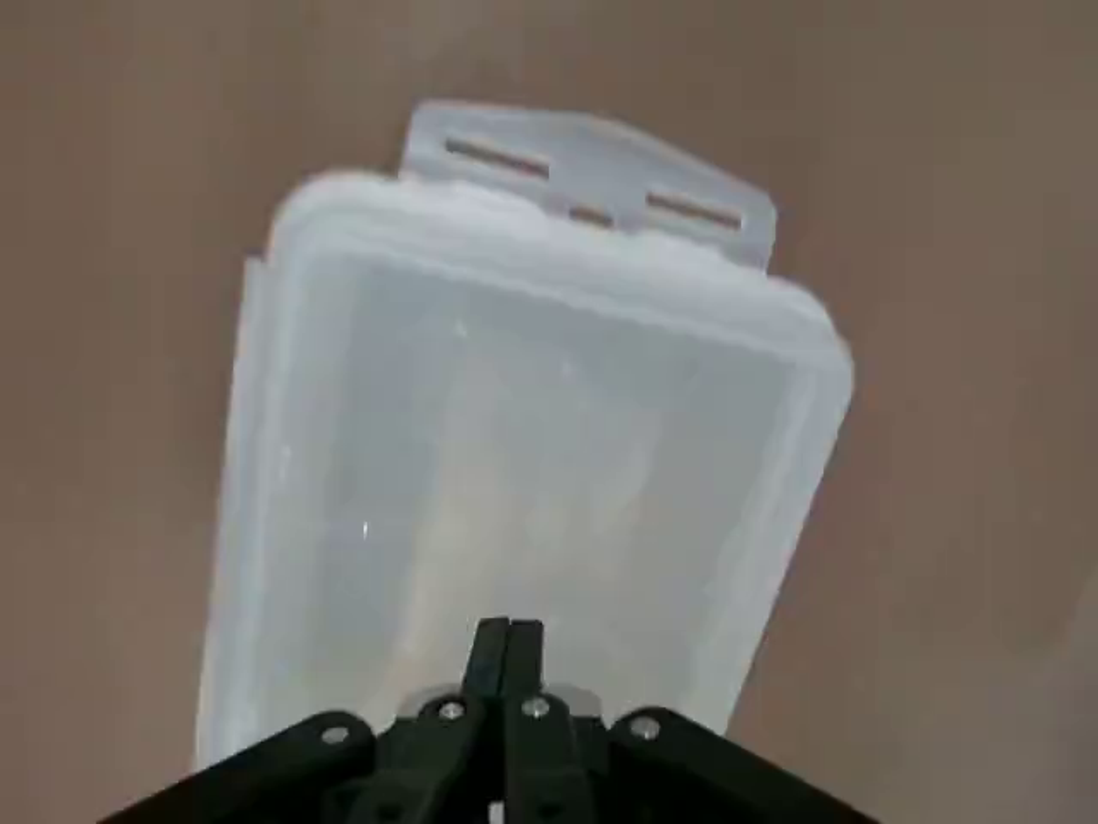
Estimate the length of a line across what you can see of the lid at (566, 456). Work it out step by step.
Actual span ≈ 16.5 cm
Edges: (230, 422), (817, 483)
Span in pixels = √((817 − 230)² + (483 − 422)²) = 590 px
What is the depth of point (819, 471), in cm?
18.7
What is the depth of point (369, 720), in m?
0.311
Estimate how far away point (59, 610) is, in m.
0.313
